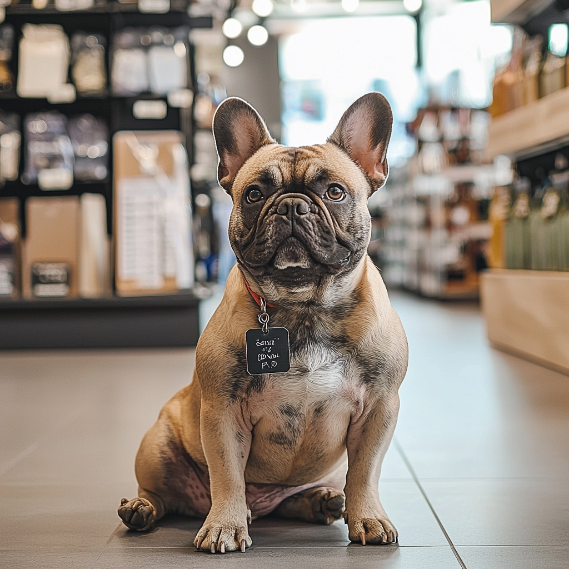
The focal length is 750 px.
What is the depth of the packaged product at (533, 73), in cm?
411.3
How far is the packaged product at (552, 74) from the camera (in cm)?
386.7
